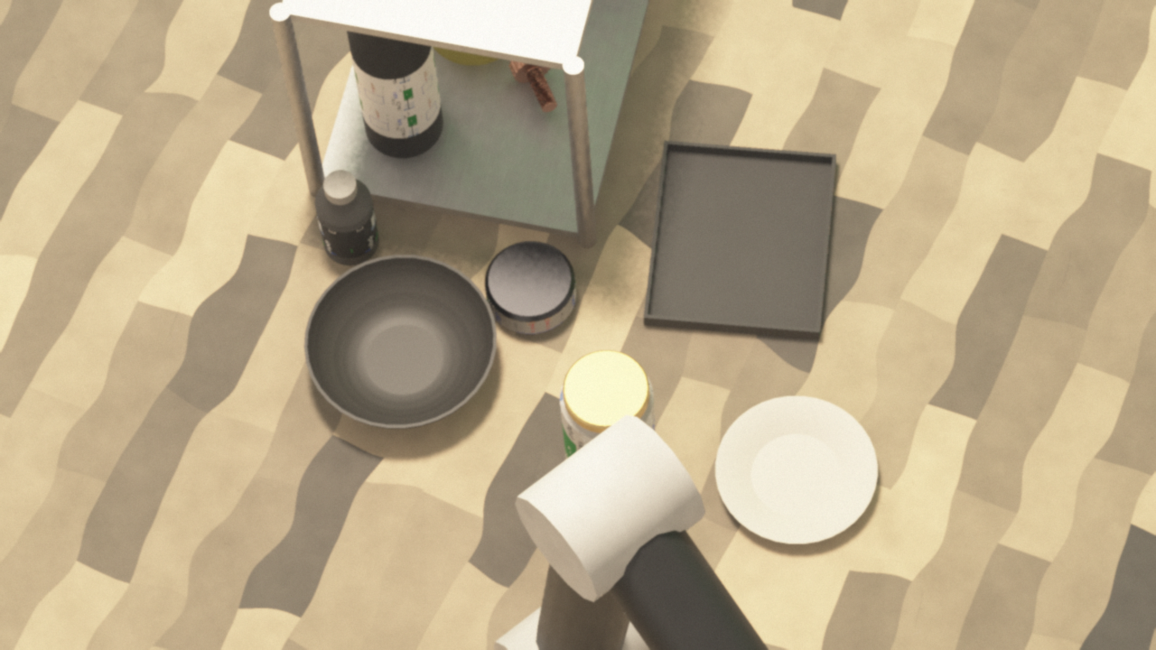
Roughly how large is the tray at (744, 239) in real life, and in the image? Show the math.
Physical size: about 16.5 cm
Edges: (653, 231), (827, 247)
Apparent size = sqrt((827 - 653)^2 + (247 - 231)^2) = 175 px
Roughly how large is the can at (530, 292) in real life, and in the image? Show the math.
Physical size: about 9.0 cm
Edges: (526, 241), (534, 333)
Apparent size = sqrt((534 - 526)^2 + (333 - 241)^2) = 92 px
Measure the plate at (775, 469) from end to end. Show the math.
Physical size: about 14.7 cm
Edges: (715, 469), (876, 469)
Apparent size = 876 - 715 = 161 px
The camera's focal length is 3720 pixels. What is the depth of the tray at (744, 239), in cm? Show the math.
Depth = focal length * physical size / apparent size = 3720 * 16.5 / 175 = 350.7 cm
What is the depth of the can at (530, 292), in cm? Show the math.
Depth = focal length * physical size / apparent size = 3720 * 9.0 / 92 = 363.9 cm
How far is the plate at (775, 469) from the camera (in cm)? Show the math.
Depth = focal length * physical size / apparent size = 3720 * 14.7 / 161 = 339.7 cm
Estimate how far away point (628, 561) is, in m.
2.795
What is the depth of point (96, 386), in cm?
348.0
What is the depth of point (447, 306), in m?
3.487
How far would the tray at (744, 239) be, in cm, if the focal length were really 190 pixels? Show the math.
Depth = focal length * physical size / apparent size = 190 * 16.5 / 175 = 17.9 cm
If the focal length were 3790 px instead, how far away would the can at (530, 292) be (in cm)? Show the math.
Depth = focal length * physical size / apparent size = 3790 * 9.0 / 92 = 370.8 cm
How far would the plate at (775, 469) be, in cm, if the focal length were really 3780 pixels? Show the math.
Depth = focal length * physical size / apparent size = 3780 * 14.7 / 161 = 345.1 cm
